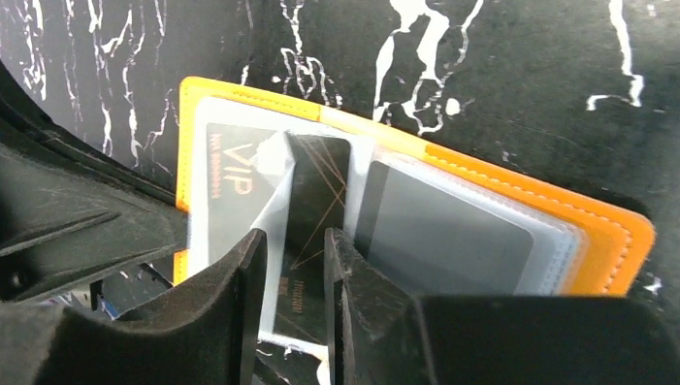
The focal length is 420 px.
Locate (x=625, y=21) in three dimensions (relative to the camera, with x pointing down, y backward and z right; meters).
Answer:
(-0.038, -0.097, 0.064)

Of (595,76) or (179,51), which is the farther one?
(179,51)

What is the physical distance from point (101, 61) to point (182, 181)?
0.127 m

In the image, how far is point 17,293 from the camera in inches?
6.25

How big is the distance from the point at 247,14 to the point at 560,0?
0.112 metres

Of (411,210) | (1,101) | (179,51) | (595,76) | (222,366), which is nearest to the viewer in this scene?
(222,366)

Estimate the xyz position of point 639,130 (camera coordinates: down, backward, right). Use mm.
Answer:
(-14, -99, 68)

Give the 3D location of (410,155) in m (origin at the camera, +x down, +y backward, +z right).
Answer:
(-0.011, -0.131, 0.021)

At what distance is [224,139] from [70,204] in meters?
0.067

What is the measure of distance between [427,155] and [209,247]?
0.326 feet

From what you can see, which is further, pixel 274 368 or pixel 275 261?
pixel 274 368

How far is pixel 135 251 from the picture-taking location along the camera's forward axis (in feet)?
0.568

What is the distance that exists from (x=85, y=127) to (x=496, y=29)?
0.272 metres

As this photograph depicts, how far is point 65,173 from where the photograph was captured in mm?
152

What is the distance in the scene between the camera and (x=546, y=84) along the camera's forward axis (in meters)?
0.108

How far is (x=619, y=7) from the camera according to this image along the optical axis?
0.317ft

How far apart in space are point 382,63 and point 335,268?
2.65 inches

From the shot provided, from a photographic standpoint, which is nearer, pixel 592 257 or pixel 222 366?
pixel 222 366

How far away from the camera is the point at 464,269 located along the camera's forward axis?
0.125m

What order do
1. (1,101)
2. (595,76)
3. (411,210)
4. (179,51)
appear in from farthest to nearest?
1. (179,51)
2. (1,101)
3. (411,210)
4. (595,76)

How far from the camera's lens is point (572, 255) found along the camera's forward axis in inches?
4.24

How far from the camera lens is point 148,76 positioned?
8.53 inches

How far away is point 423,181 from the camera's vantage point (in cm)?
12.7
